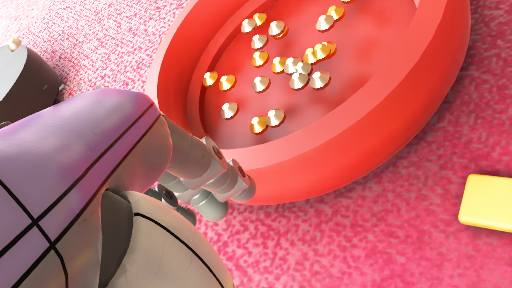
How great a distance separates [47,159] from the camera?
78 millimetres

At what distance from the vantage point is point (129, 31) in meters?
0.61

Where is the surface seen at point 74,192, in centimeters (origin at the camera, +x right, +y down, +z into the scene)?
(-3.0, 0.8, 7.7)

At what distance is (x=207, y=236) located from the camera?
35.3cm

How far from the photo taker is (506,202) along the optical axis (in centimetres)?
24.5

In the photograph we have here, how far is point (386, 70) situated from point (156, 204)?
0.21 m

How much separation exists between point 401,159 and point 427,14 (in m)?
0.09

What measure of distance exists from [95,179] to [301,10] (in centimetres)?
37.3

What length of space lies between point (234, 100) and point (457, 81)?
0.18 meters

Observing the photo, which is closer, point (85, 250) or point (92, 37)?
point (85, 250)

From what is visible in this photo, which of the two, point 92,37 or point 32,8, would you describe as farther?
point 32,8

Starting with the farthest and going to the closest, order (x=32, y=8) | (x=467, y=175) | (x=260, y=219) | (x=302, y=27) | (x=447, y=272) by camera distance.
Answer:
(x=32, y=8) → (x=302, y=27) → (x=260, y=219) → (x=467, y=175) → (x=447, y=272)

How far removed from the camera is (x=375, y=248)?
27.8cm

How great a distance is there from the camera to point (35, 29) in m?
0.81

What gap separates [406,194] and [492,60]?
0.11 m

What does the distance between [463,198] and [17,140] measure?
0.24 meters

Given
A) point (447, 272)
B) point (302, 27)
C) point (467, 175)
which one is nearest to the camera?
point (447, 272)

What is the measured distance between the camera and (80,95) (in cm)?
12.1

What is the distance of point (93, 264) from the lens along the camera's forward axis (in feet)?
0.25

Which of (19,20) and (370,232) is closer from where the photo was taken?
(370,232)

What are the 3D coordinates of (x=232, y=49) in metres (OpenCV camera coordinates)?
(-0.023, -0.093, 0.453)

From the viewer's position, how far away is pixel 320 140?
0.27 metres

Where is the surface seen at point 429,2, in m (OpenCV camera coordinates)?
(0.106, -0.087, 0.283)
